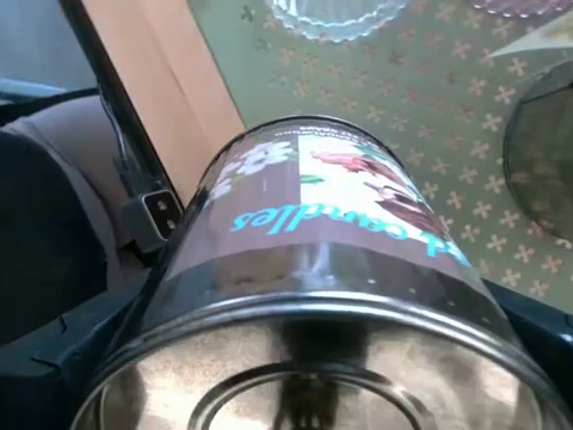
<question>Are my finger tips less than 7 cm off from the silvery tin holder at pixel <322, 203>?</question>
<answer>yep</answer>
